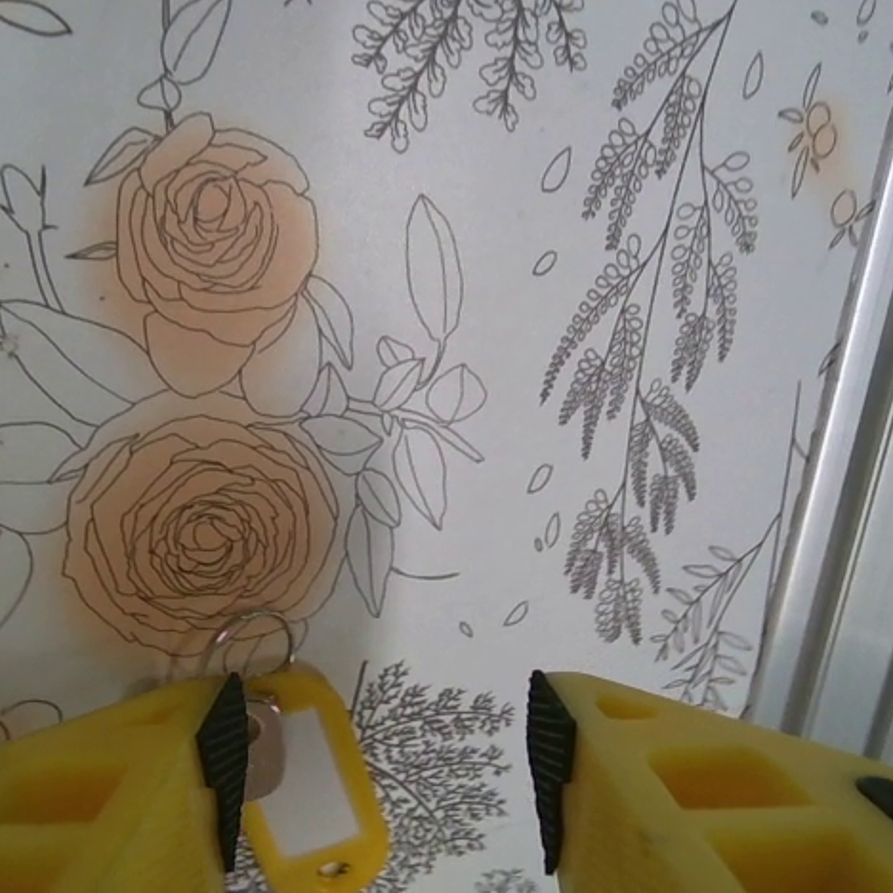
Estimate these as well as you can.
- camera depth of the yellow-headed key at pixel <308, 777>: 124mm
- the yellow-headed key at pixel <308, 777> lateral position vs fingertips: 13mm left
- the yellow-headed key at pixel <308, 777> up/down offset (gripper frame): 34mm down
